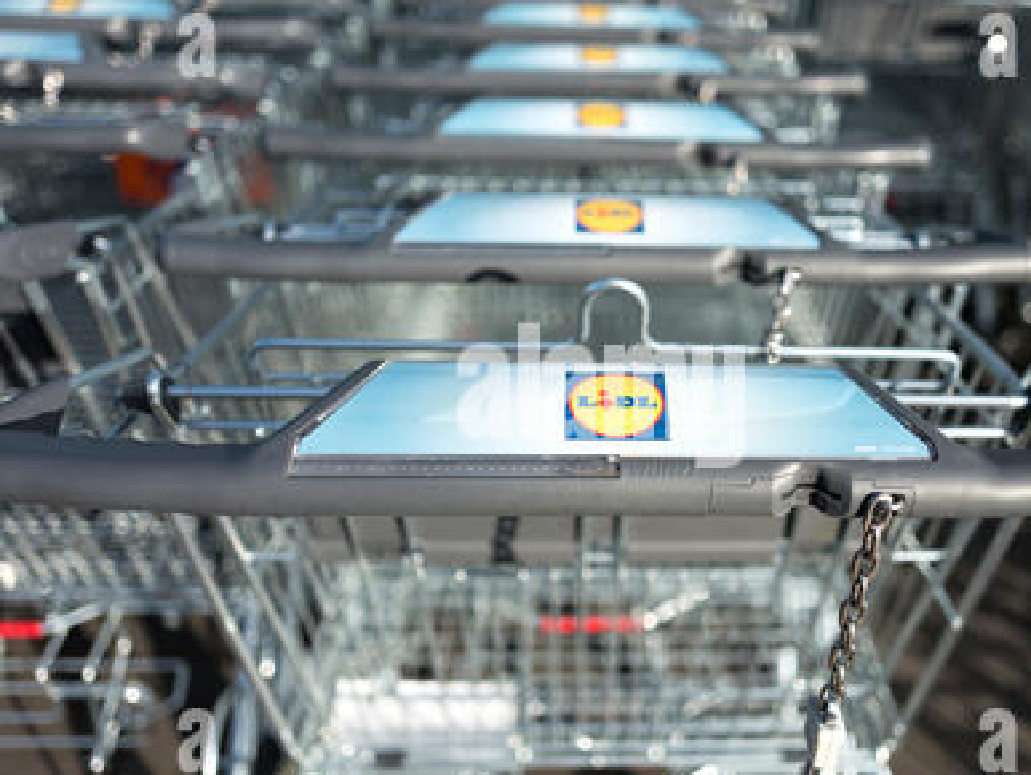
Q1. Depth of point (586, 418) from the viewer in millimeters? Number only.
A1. 467

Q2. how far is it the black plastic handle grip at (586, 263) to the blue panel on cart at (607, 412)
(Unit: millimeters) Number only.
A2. 137

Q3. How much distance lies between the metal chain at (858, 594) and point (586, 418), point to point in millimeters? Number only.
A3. 147

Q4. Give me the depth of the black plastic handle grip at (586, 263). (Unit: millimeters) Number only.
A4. 574

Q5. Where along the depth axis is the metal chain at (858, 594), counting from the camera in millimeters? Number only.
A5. 422

